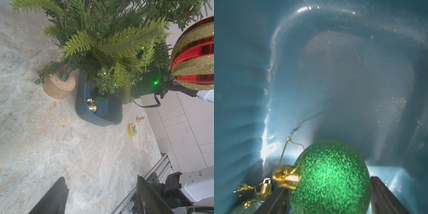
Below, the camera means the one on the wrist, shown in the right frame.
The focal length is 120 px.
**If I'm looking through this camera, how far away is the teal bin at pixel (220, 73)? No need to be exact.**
The camera is 0.08 m from the teal bin at pixel (220, 73).

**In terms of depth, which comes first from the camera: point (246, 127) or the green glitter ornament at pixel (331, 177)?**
Pretty sure it's the green glitter ornament at pixel (331, 177).

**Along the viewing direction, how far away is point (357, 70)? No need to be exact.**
The camera is 0.10 m from point (357, 70).

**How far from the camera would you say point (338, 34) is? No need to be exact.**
Maybe 0.10 m.

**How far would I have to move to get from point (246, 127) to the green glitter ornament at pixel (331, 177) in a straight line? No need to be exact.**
roughly 0.08 m

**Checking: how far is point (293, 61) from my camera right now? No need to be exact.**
About 0.11 m from the camera.

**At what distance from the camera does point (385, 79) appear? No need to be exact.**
The depth is 0.09 m.

